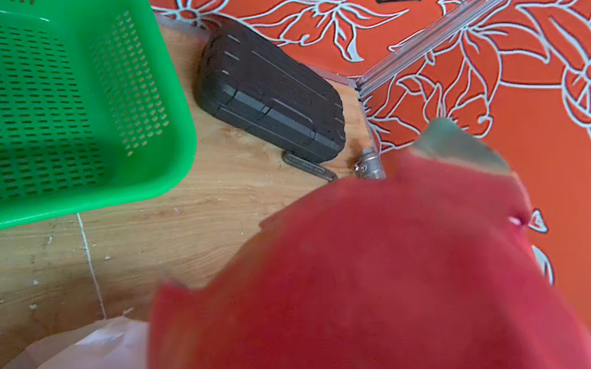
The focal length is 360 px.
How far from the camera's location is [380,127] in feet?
2.94

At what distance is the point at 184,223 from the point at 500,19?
2.258 ft

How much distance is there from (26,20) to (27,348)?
302 millimetres

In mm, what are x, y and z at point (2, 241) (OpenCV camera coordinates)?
(-237, 41, 373)

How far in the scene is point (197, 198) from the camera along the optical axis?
19.56 inches

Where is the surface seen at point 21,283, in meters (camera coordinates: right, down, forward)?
(-0.220, 0.074, 0.371)

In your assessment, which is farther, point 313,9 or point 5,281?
point 313,9

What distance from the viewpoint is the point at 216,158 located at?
1.756 ft

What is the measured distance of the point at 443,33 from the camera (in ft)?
2.46

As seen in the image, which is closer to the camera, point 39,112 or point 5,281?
point 5,281

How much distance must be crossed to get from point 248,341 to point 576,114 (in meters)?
0.74

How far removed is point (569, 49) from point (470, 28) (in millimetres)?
209

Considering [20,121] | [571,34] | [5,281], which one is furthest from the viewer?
[571,34]

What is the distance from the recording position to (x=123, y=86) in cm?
43.6

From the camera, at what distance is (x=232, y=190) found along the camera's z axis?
53.4 centimetres

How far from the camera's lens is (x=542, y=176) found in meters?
0.62

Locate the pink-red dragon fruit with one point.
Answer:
(383,330)

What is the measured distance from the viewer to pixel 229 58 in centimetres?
52.0
